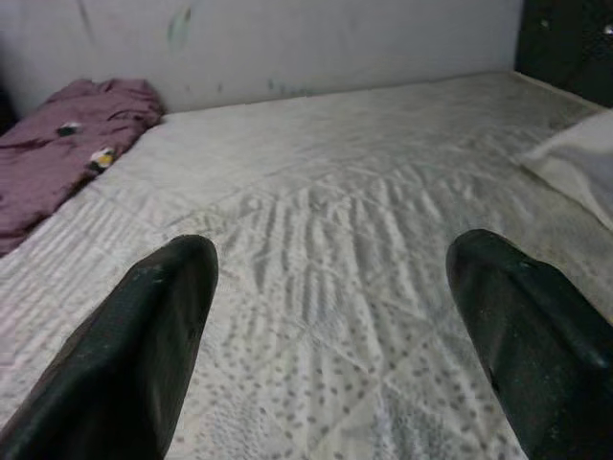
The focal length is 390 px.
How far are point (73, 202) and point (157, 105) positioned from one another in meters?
0.608

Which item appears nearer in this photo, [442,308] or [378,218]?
[442,308]

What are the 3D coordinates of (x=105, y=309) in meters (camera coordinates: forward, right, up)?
(0.064, -0.034, -0.013)

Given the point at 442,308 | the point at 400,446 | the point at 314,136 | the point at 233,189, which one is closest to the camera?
the point at 400,446

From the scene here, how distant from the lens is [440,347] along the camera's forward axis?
1.323ft

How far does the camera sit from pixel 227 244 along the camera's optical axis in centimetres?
62.2

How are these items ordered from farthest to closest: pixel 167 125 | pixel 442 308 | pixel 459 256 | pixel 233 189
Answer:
pixel 167 125 > pixel 233 189 > pixel 442 308 > pixel 459 256

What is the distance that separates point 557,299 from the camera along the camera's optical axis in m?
0.067

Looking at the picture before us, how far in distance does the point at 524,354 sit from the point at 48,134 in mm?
1391

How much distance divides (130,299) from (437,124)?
1.006 m

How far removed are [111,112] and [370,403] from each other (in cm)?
122.9

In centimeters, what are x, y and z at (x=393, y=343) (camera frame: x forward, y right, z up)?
(41.6, 9.0, -12.2)

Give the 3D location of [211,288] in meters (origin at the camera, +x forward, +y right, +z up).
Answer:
(0.100, -0.025, -0.015)

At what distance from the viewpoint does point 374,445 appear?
328 mm

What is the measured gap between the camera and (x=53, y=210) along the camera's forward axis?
2.692ft

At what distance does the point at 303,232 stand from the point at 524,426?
0.554 meters

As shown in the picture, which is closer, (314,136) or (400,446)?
(400,446)

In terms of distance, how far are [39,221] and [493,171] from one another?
904 mm

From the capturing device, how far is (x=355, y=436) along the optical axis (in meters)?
0.336

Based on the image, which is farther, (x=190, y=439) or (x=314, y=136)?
(x=314, y=136)

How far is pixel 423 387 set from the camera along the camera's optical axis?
0.367 m

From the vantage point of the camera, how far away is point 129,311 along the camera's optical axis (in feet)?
0.209

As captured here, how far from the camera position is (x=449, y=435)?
12.84 inches
